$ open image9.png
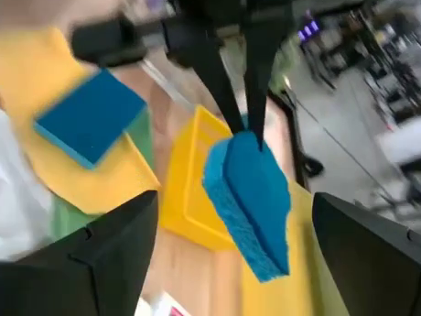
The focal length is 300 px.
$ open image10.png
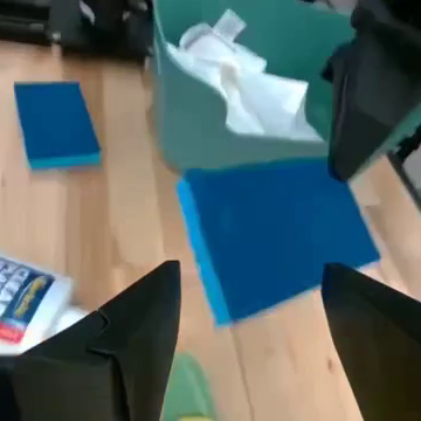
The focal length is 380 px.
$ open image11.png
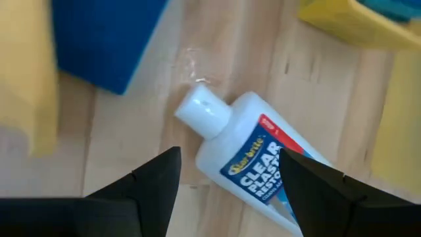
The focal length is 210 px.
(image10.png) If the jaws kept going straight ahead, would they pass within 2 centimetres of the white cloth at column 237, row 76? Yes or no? No.
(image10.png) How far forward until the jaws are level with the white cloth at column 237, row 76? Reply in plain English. Approximately 30.5 centimetres.
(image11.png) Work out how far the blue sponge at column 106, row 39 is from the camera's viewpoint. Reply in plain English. Approximately 11.9 centimetres.
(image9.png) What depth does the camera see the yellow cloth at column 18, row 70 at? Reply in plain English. Roughly 26.7 centimetres.
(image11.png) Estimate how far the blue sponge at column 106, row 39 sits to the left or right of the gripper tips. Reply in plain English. 6.9 centimetres left, more or less.
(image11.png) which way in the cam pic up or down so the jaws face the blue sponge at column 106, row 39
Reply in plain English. It's up.
